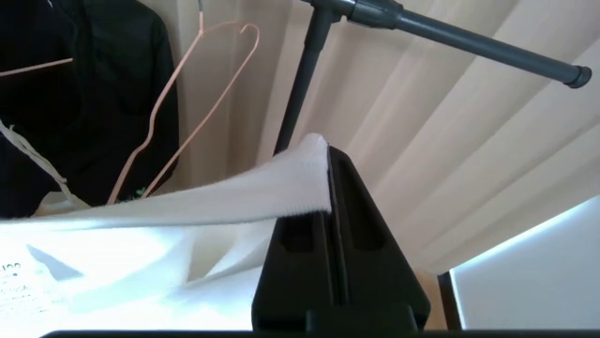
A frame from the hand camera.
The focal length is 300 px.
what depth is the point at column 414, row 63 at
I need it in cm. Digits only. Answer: 64.9
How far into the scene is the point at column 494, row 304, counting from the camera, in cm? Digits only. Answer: 120.9
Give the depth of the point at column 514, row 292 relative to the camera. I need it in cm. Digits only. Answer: 113.7
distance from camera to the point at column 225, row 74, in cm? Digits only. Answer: 73.1
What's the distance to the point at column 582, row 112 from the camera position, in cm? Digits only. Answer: 69.0
